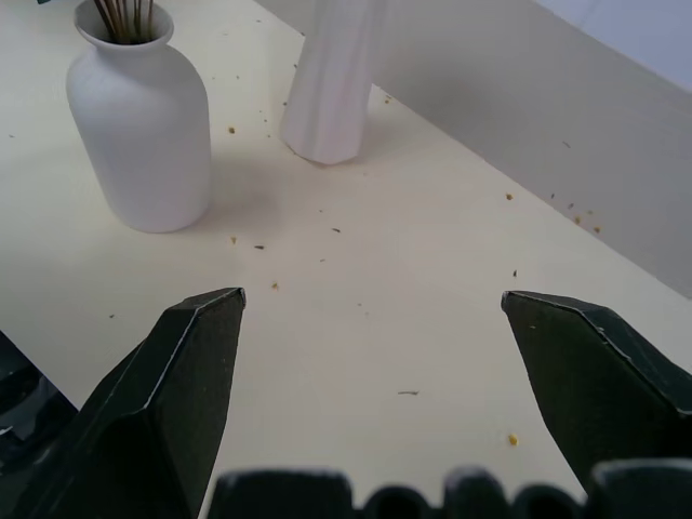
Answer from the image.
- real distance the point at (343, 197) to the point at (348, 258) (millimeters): 65
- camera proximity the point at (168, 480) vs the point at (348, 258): point at (168, 480)
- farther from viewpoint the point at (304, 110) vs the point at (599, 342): point at (304, 110)
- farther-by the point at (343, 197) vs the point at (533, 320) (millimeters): 289
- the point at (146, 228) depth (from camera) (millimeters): 309
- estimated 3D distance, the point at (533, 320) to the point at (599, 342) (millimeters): 21
